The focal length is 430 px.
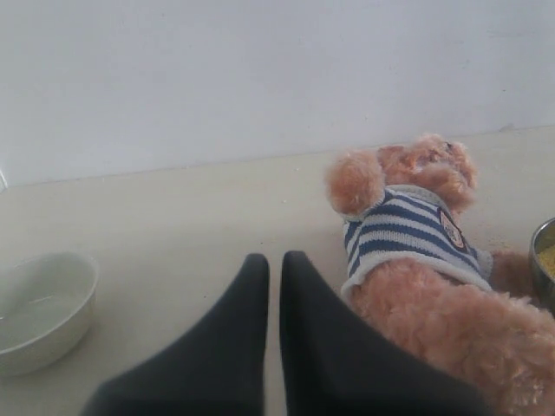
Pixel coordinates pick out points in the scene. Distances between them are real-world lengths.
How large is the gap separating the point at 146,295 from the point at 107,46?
41.0 cm

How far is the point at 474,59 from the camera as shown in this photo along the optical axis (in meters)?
0.69

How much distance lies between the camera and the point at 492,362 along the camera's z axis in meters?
0.20

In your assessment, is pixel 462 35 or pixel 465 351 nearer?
pixel 465 351

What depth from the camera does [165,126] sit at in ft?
2.38

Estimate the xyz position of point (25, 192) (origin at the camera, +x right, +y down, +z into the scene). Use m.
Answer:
(-0.424, 0.007, 0.731)

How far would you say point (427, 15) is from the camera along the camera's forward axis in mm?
648

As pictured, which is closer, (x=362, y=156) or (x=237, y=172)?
(x=362, y=156)

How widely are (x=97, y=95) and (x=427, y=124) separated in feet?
1.81

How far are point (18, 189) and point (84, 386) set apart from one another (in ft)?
1.70

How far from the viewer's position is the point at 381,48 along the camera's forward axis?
67.1 cm

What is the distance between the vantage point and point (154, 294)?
1.472 ft

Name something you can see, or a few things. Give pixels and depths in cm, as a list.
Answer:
- white bowl (40, 308): 42.7 cm
- teddy bear (415, 233): 32.3 cm

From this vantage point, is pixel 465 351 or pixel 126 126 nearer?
pixel 465 351

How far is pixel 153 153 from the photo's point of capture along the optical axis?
2.457 feet

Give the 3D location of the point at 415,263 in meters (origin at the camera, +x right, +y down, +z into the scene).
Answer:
(0.096, 0.051, 0.293)

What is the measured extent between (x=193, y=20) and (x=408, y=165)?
16.12 inches

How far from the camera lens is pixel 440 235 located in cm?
33.7
